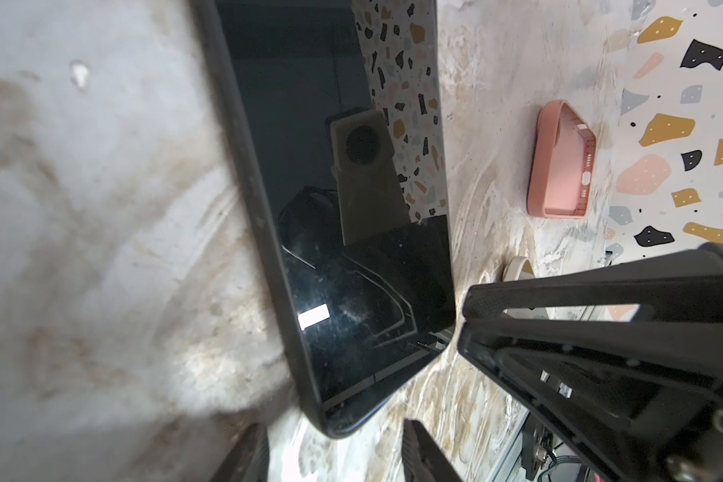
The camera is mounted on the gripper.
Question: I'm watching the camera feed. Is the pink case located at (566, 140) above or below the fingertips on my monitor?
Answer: Above.

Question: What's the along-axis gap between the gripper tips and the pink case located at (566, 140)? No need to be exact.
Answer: 21 centimetres.

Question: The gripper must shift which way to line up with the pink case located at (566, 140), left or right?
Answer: Right.

